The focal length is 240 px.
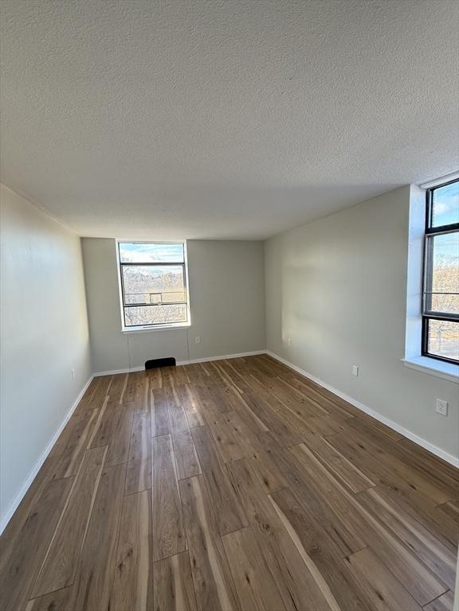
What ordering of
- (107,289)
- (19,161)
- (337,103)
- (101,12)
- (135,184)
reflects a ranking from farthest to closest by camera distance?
1. (107,289)
2. (135,184)
3. (19,161)
4. (337,103)
5. (101,12)

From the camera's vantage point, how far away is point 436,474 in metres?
1.80

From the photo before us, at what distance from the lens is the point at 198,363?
452cm

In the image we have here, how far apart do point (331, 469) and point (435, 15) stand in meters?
2.45

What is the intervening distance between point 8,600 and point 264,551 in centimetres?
125

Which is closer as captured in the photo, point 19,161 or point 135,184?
point 19,161

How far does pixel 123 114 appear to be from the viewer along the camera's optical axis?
1129mm

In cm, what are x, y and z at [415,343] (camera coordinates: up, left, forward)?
(-35, -174, 228)

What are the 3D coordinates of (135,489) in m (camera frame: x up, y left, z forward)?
(-1.33, 0.68, 1.76)

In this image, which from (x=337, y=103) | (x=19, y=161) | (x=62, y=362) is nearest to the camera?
(x=337, y=103)

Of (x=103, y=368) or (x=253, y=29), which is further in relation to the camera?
(x=103, y=368)

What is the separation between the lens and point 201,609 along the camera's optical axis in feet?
3.59

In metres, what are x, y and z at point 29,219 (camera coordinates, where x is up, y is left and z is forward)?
(0.77, 1.78, 2.17)

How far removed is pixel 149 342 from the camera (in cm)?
427

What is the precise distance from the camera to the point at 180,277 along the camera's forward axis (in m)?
4.48

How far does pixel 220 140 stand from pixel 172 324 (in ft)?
11.5

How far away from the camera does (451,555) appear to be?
4.16 feet

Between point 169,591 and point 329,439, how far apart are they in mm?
1616

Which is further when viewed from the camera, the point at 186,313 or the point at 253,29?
the point at 186,313

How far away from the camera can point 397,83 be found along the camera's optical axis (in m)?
1.02

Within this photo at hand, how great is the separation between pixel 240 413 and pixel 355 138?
2635 millimetres

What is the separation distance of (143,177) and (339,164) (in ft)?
4.67

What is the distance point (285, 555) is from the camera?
1.29m
